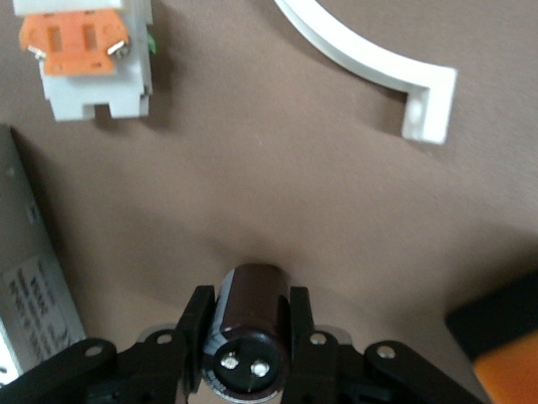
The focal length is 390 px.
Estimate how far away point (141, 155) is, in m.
0.160
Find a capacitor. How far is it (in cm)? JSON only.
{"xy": [246, 360], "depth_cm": 12.5}
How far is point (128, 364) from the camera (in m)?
0.112
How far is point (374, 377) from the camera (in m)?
0.105
